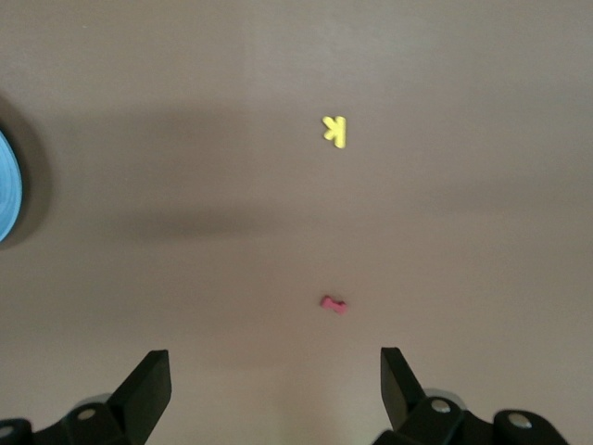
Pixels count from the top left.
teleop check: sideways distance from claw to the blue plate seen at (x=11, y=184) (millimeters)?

left: 290 millimeters

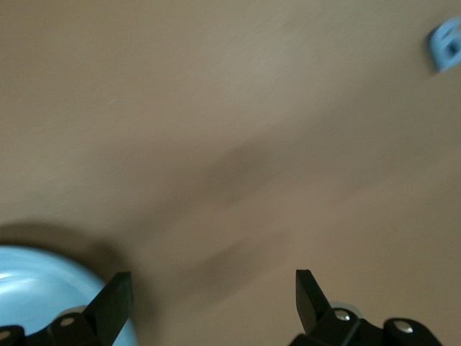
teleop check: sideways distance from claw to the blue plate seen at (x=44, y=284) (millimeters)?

left: 144 millimeters

